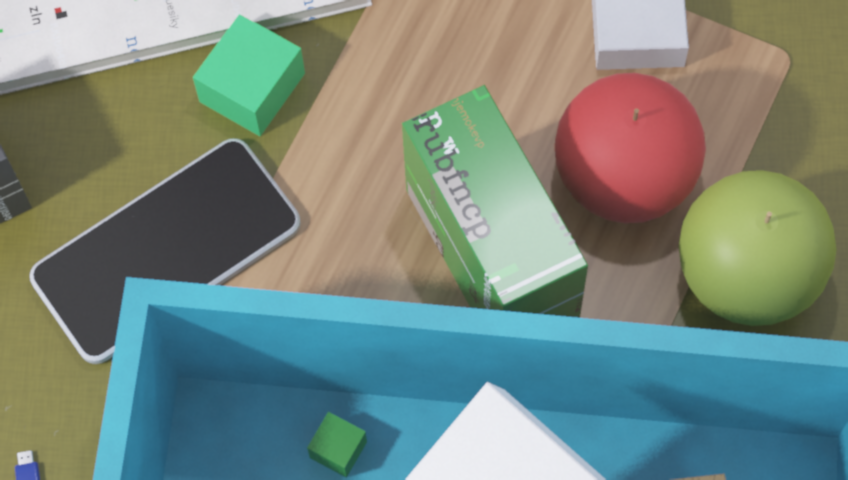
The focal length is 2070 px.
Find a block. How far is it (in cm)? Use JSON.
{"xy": [337, 444], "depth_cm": 108.4}
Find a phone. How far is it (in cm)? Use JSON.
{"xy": [166, 242], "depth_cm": 114.3}
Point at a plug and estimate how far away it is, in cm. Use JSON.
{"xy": [26, 467], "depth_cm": 110.3}
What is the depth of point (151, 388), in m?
1.041
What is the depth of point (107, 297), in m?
1.132
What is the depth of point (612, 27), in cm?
116.8
